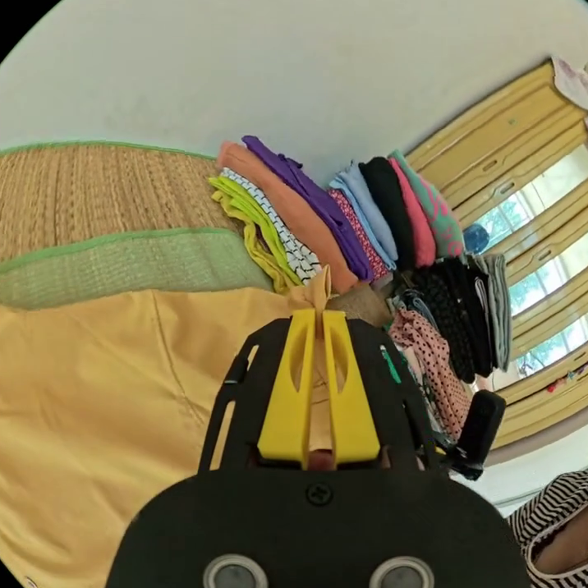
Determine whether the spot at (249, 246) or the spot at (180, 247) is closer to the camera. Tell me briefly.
That would be the spot at (180, 247).

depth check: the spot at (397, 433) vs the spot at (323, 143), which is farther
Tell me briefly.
I think the spot at (323, 143).

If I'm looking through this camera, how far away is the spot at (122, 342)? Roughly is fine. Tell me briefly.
Its depth is about 9 in.

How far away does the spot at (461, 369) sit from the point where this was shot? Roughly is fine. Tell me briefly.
28 in from the camera.

